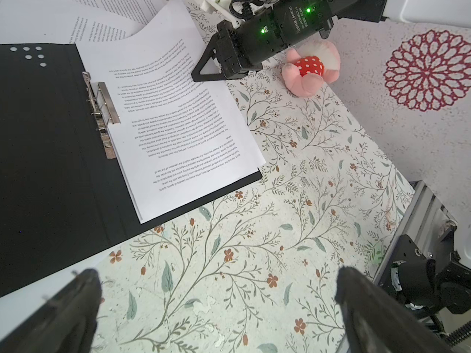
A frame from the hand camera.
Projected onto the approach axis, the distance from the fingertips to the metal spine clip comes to 28.7 cm.
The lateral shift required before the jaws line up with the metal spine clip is 18.1 cm left.
